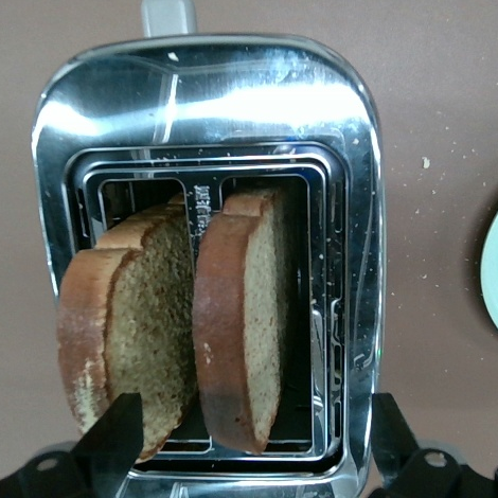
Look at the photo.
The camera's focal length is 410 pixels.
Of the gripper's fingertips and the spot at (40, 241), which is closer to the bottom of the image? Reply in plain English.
The gripper's fingertips are closer to the bottom edge than the spot at (40, 241).
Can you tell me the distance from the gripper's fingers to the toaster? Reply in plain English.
12.1 centimeters.
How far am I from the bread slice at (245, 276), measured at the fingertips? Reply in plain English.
About 5.6 centimeters.
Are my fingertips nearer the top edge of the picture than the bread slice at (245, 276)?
No.
